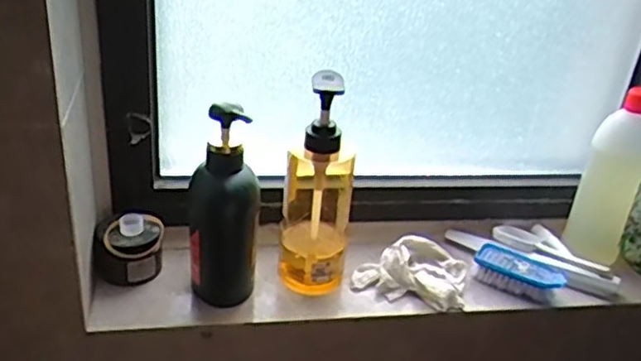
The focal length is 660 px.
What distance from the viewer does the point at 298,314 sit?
664mm

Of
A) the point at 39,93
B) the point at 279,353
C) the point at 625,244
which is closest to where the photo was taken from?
the point at 39,93

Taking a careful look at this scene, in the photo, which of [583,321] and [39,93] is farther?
[583,321]

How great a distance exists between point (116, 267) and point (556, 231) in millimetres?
503

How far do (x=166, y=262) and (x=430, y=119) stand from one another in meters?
0.328

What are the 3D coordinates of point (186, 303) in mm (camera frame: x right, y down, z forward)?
(-135, 124, 673)

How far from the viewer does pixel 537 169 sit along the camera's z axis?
0.811m

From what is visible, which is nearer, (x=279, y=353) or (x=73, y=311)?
(x=73, y=311)

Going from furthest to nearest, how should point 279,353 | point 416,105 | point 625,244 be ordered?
point 625,244 > point 416,105 > point 279,353

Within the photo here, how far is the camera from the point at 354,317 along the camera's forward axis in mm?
661

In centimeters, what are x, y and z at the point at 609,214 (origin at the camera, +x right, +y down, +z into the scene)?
(37.1, 4.3, 85.2)

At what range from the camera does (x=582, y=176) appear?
0.787m

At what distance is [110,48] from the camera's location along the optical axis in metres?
0.623

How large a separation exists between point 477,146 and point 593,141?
134mm

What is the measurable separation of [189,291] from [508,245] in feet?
1.185

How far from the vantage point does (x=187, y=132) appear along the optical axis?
2.298 ft

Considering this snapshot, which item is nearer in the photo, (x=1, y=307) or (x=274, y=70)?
(x=1, y=307)

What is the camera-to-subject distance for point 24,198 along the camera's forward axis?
53.2 cm

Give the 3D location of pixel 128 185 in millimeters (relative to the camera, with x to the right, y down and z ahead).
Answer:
(-201, 6, 698)

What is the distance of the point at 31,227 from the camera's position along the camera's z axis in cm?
54.6

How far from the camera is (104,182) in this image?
27.02 inches

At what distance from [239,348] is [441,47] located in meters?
0.370

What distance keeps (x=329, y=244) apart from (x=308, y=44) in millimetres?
207
